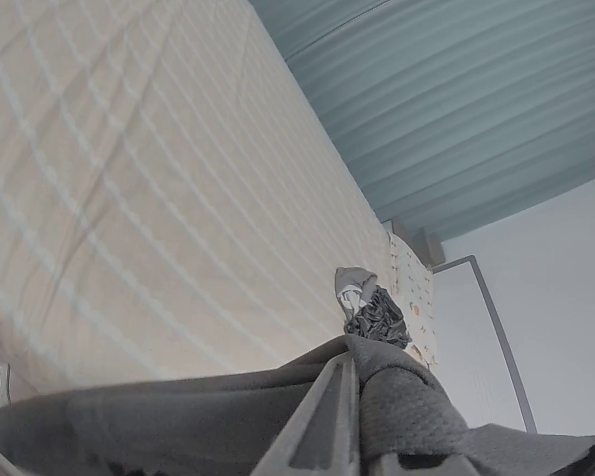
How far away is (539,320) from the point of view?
3.513ft

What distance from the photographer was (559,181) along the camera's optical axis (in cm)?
147.2

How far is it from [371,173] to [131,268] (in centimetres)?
170.4

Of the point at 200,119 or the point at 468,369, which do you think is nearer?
the point at 200,119

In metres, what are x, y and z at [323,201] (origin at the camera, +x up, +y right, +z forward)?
(0.138, 0.096, 1.074)

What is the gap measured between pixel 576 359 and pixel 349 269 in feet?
3.683

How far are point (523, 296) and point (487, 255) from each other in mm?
441

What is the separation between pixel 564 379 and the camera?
796 millimetres

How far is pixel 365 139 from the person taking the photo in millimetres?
1728

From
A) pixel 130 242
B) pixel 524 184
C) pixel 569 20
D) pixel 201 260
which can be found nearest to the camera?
pixel 130 242

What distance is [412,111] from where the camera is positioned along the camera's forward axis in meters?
1.541

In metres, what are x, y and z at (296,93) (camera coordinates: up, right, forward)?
(0.692, -0.023, 1.271)

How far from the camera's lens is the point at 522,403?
86.2 cm

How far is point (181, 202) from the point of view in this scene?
51.9cm

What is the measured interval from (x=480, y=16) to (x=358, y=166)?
124.5 centimetres

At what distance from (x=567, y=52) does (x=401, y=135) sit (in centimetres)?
126.0

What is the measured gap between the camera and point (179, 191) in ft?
1.714

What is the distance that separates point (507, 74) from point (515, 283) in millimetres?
1295

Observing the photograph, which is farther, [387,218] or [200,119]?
[387,218]

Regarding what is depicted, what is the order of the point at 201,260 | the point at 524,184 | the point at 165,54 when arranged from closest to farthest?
the point at 201,260 → the point at 165,54 → the point at 524,184

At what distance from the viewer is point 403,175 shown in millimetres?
1799

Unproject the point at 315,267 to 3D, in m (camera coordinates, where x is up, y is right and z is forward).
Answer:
(-0.088, 0.052, 0.842)

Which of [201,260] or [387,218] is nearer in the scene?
[201,260]
